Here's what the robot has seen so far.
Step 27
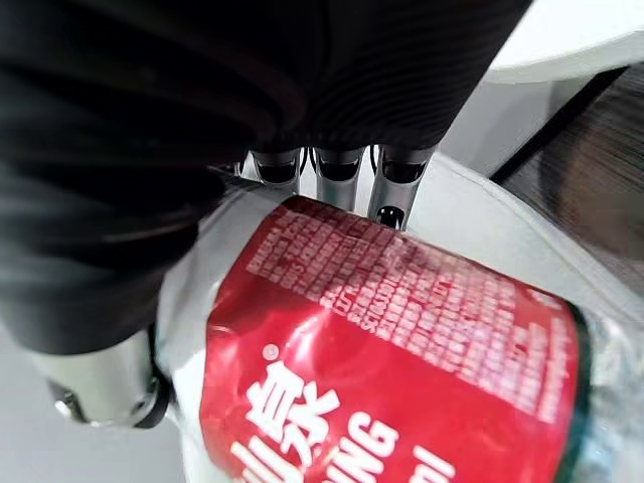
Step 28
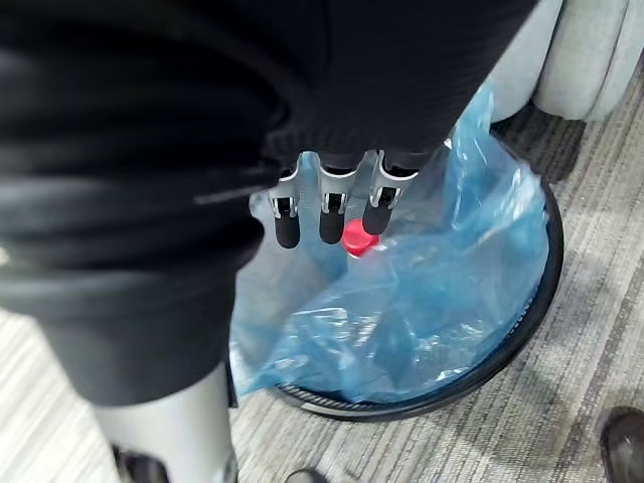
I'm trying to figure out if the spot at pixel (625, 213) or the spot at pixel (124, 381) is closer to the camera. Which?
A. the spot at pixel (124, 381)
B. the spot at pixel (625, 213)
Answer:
A
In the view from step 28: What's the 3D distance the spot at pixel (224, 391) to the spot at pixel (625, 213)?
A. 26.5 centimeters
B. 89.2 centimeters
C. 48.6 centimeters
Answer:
C
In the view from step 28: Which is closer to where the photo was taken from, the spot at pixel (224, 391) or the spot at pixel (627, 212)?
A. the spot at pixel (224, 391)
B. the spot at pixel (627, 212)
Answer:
A
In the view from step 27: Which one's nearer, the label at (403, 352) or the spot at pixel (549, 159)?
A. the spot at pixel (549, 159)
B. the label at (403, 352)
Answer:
B
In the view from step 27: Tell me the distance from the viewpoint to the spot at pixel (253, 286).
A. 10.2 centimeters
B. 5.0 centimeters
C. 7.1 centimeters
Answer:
C
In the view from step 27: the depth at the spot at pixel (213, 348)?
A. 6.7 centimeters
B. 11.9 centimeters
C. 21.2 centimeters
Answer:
A
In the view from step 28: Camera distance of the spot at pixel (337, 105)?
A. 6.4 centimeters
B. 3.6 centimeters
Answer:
A
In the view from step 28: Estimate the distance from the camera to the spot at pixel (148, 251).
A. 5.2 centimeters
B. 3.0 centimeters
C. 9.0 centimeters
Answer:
A
